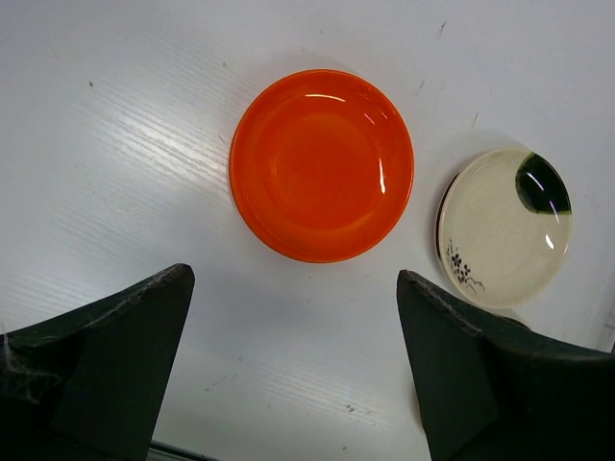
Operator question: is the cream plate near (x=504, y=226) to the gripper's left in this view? no
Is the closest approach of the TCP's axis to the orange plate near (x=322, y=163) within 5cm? no
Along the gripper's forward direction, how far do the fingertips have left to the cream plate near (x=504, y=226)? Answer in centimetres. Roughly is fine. 16cm
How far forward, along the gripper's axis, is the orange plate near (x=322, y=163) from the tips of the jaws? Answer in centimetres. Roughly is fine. 16cm
